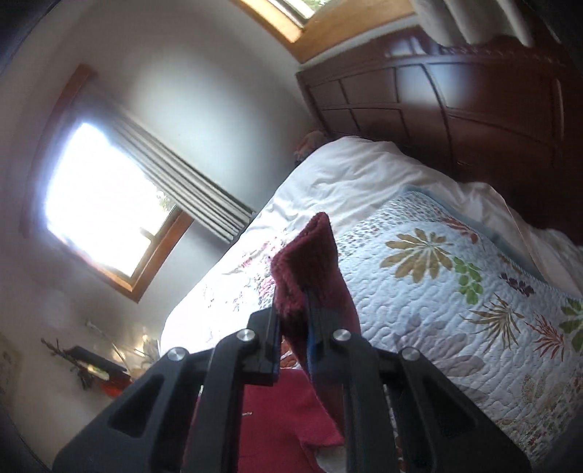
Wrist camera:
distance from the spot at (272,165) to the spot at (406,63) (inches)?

64

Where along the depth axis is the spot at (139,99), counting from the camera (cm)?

123

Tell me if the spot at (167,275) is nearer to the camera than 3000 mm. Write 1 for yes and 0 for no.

1

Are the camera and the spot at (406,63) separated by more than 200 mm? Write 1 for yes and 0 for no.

1

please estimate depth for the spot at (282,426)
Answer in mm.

288

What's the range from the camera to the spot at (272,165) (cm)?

190

